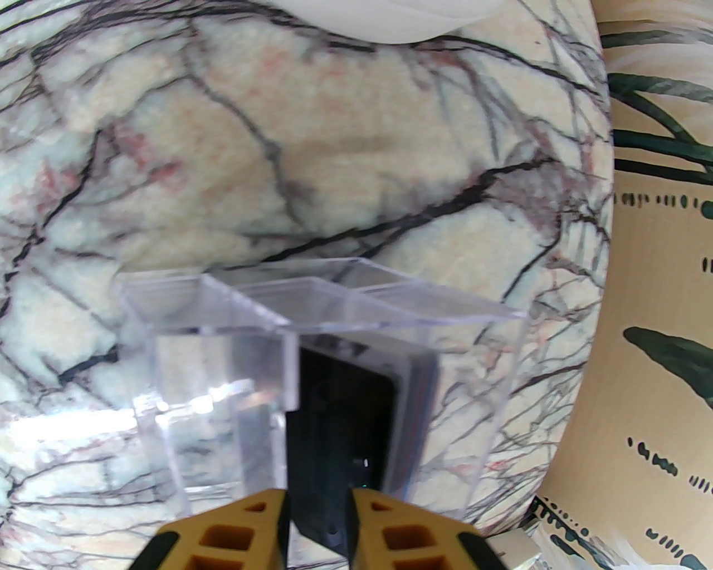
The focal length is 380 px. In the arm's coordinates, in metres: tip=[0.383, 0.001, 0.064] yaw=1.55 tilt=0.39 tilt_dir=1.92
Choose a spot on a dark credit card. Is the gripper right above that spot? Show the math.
Dark credit card: at (340, 423)
Spot straight below the gripper: (322, 460)
Offset right in the image ≈ 0.005 m
Offset up in the image ≈ 0.013 m
Image right, in the arm's axes = (cos(yaw), sin(yaw)) = (cos(1.55), sin(1.55)) = (0.021, 1.000)
Image up, in the arm's axes = (-sin(yaw), cos(yaw)) = (-1.000, 0.021)
Move = offset right × image right + offset up × image up = 0.005 × (0.021, 1.000) + 0.013 × (-1.000, 0.021) = (-0.013, 0.005) m
Goal = tip + move = (0.383, 0.001) + (-0.013, 0.005) = (0.370, 0.006) m
Distance to move = √((-0.013)² + 0.005²) = 0.014 m
Lined up (within 0.02 m)? 0.014 < 0.02, so yes
